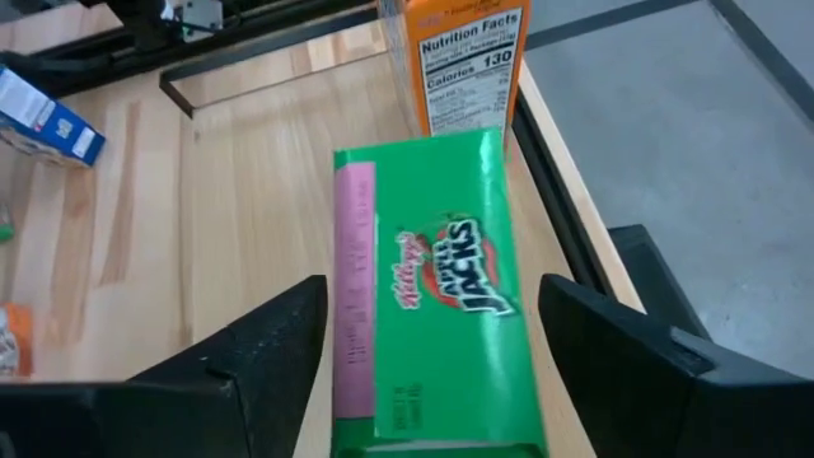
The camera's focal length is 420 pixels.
Taken left-right from the claw, the orange box @ [455, 38] is located 0.6 centimeters to the right.
The forward distance from the fingertips along the gripper's axis to the orange box @ [455, 38] is 5.5 centimeters.
The TCP, moving up or down in the tool frame to center on the orange box @ [455, 38], needs to go 6.6 centimeters up.
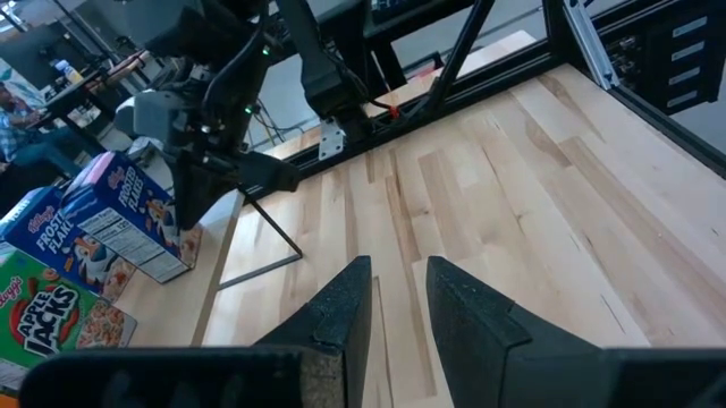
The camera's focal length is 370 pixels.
Taken left-right from the claw, the blue cereal box @ [39, 232] is located 33.1 centimeters to the left.
The forward distance from the fingertips along the gripper's axis to the green cereal box @ [57, 319] is 14.8 centimeters.
The TCP, moving up or down in the tool frame to center on the green cereal box @ [57, 319], needs to go 13.0 centimeters down.
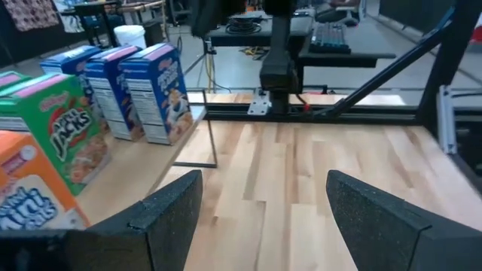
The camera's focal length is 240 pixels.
Taken left-right from the claw, the blue cereal box @ [153, 71] is located 12.0 centimeters to the left.
The forward distance from the fingertips along the gripper's axis to the orange box @ [39, 206] is 4.2 centimeters.
The TCP, moving up or down in the tool frame to center on the orange box @ [39, 206], needs to go 4.6 centimeters down.
